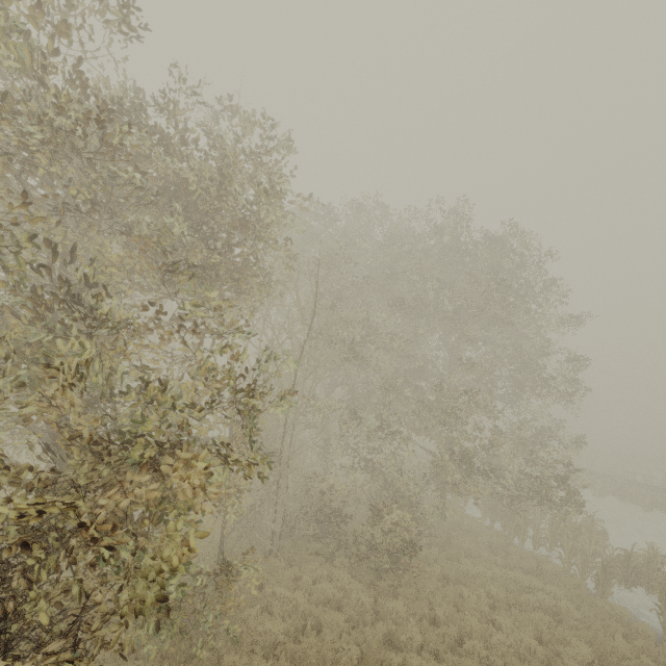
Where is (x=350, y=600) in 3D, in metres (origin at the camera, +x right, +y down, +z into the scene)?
(0.49, 7.67, 9.53)

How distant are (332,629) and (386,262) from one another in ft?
43.7

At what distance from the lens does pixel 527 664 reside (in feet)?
27.1

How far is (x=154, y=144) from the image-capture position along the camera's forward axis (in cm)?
601

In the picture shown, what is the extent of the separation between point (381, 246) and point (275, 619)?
14.2 metres

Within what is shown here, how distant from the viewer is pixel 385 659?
777 cm

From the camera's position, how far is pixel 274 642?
8.41 meters

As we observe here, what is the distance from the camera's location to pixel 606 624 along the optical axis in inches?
404

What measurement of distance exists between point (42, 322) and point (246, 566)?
6.45 metres

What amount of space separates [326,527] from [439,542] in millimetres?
4748

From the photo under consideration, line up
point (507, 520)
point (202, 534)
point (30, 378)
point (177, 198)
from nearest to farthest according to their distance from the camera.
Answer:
point (202, 534) < point (30, 378) < point (177, 198) < point (507, 520)

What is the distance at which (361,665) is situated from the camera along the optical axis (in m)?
7.83

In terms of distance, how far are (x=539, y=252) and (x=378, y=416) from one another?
9289 mm

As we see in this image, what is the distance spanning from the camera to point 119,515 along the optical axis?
13.0ft

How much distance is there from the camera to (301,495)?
1254cm

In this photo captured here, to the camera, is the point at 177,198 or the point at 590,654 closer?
the point at 177,198

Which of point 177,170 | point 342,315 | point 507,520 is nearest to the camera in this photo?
point 177,170

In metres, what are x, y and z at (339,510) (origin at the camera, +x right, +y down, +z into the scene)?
(0.27, 7.20, 13.52)

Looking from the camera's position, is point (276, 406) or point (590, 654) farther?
point (590, 654)

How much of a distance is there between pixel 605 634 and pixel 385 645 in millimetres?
7087

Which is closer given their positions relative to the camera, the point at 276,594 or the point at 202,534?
the point at 202,534

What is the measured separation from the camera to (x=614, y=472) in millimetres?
32812

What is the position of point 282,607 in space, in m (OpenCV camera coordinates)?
(-1.41, 7.64, 9.28)
